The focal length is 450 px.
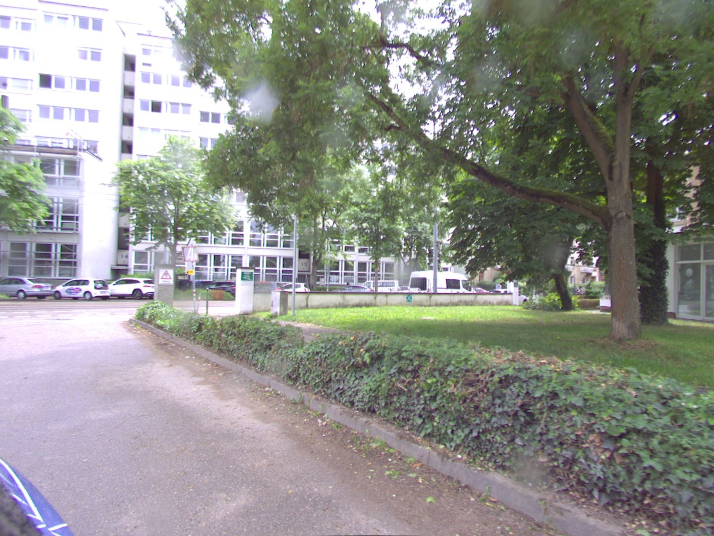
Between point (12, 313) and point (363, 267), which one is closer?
point (12, 313)

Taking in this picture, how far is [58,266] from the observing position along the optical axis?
38034mm

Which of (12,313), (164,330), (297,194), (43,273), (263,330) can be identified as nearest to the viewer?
(263,330)

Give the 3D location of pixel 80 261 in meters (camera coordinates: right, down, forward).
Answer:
(-23.03, -0.56, 38.24)

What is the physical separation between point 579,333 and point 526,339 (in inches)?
74.7

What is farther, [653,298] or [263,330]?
[653,298]

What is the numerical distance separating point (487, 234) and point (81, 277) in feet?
121

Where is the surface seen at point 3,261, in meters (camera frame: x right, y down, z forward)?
(-28.53, -0.53, 37.25)

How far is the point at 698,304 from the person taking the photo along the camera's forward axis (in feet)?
66.9

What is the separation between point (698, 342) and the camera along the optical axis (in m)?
8.75

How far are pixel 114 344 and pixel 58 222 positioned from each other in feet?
113

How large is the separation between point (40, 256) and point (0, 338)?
123 feet

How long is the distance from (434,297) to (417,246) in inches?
1016

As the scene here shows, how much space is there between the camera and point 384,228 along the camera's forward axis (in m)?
25.9

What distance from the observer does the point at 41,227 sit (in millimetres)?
38686

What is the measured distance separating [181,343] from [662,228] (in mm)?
12381

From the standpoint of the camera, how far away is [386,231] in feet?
91.6

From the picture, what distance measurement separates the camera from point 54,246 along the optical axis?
38.0m

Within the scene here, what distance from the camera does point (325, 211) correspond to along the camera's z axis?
14.1 meters

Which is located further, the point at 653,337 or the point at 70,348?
the point at 70,348

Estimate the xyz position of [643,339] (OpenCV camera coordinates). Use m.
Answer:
(5.31, 1.28, 8.05)

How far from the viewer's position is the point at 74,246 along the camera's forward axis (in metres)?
38.3

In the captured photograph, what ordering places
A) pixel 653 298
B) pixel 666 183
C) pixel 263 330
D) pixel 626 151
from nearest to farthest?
1. pixel 263 330
2. pixel 626 151
3. pixel 666 183
4. pixel 653 298
